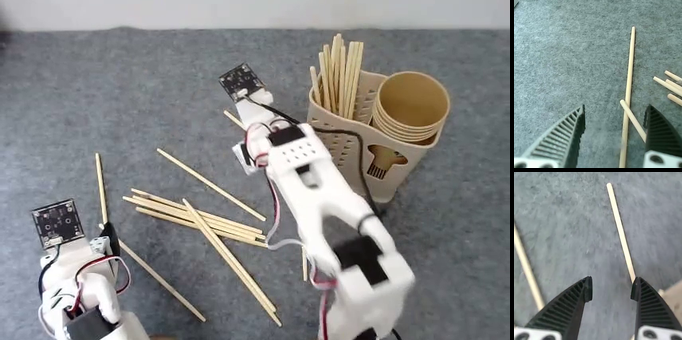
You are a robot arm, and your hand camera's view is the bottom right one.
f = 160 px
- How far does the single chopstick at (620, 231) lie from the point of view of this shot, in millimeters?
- 173 mm
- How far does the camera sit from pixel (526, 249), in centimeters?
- 16.7 cm
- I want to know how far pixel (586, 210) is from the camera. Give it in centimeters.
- 17.4 cm
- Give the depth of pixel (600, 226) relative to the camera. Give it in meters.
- 0.173 m
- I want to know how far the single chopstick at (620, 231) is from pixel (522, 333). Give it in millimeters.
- 132 mm
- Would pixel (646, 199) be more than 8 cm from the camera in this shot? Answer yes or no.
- yes
